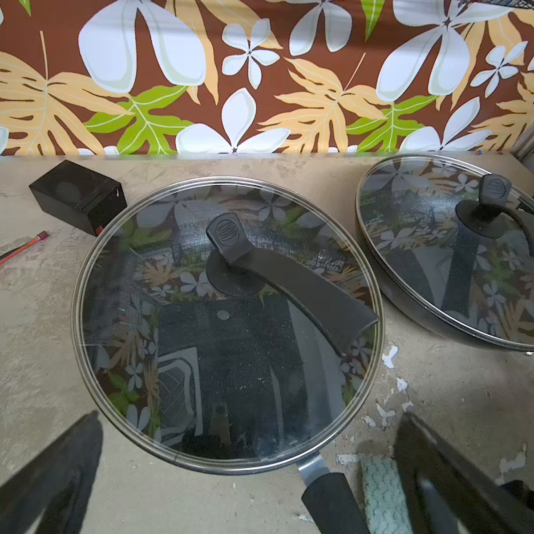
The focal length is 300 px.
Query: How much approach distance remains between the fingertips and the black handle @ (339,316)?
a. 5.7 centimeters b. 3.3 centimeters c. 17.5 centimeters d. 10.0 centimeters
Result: d. 10.0 centimeters
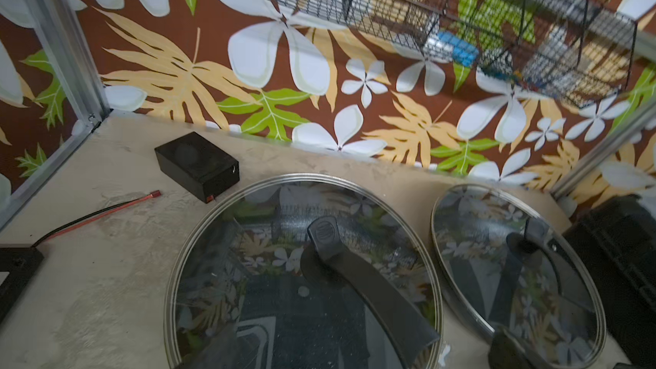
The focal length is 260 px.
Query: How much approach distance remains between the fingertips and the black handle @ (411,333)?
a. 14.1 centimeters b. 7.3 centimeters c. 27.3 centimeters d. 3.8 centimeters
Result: b. 7.3 centimeters
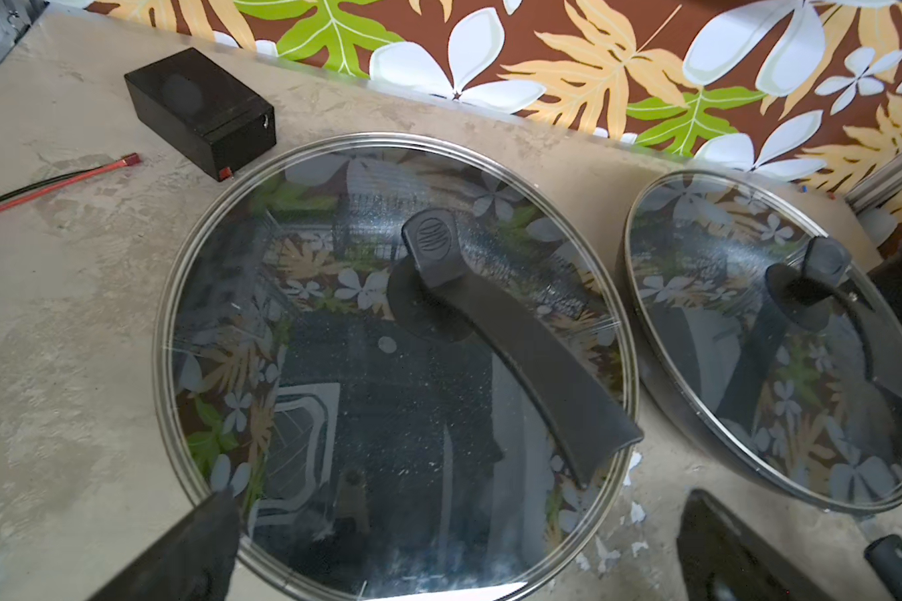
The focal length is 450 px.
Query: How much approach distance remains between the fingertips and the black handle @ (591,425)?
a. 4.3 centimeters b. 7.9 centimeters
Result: b. 7.9 centimeters
